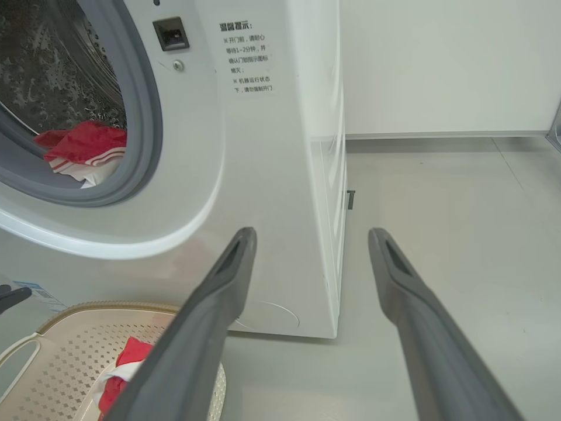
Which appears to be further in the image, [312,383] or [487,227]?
[487,227]

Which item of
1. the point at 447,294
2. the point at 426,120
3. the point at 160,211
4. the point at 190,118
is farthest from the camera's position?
the point at 426,120

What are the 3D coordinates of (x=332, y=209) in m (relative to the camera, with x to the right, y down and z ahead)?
(0.064, -0.001, 0.355)

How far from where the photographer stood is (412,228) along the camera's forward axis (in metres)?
0.596

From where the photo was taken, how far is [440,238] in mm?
564

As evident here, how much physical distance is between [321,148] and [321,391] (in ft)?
1.099

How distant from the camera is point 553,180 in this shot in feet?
2.069

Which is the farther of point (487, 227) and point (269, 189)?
point (487, 227)

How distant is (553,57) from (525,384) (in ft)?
2.148

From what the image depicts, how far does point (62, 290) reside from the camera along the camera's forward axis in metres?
0.469

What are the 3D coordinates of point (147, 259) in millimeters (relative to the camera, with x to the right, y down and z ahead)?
(-161, 59, 359)

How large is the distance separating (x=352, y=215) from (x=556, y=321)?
396mm

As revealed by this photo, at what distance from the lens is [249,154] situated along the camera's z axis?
230 mm

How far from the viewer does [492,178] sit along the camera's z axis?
67.3 centimetres

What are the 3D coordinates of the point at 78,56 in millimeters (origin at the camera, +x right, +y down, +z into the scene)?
(-379, -290, 550)

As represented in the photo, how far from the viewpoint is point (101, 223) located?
0.360m

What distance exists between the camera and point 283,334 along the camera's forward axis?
0.435m

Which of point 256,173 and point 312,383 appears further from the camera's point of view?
point 312,383

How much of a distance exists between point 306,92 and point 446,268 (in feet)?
1.525

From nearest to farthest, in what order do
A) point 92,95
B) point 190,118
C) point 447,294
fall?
point 190,118 < point 447,294 < point 92,95

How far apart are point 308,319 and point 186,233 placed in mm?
199

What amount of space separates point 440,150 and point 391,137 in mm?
152

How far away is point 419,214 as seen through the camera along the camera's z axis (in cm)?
62.5
